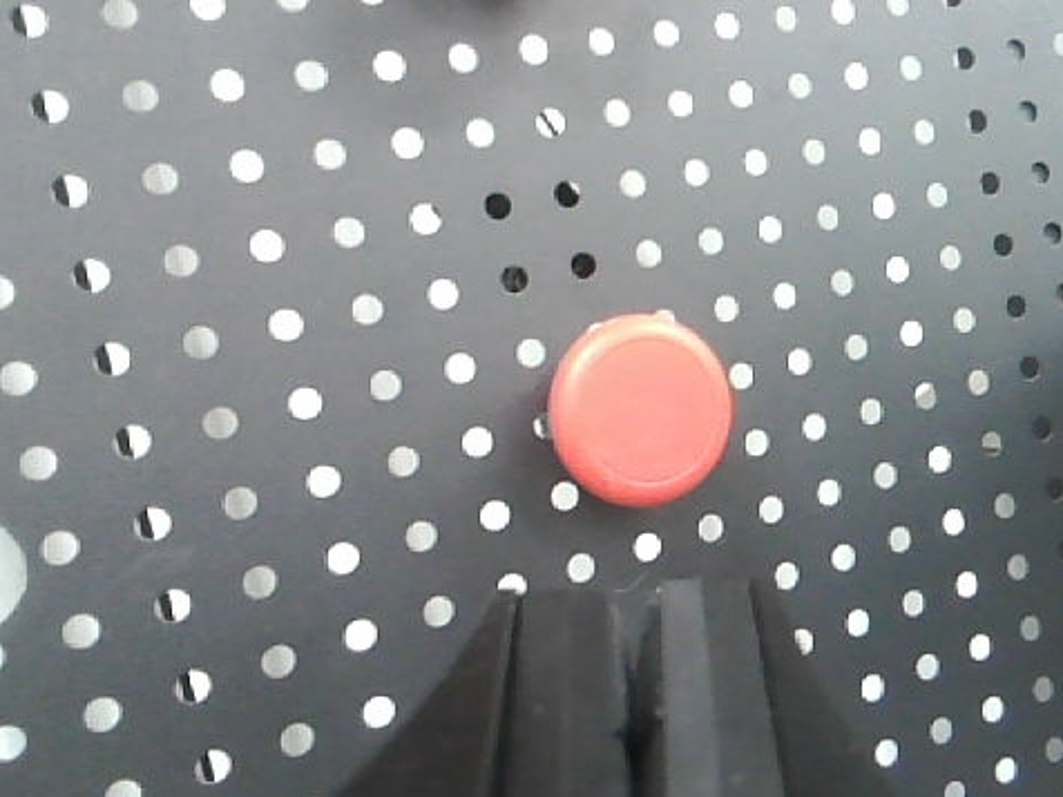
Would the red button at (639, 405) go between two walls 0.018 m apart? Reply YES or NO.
NO

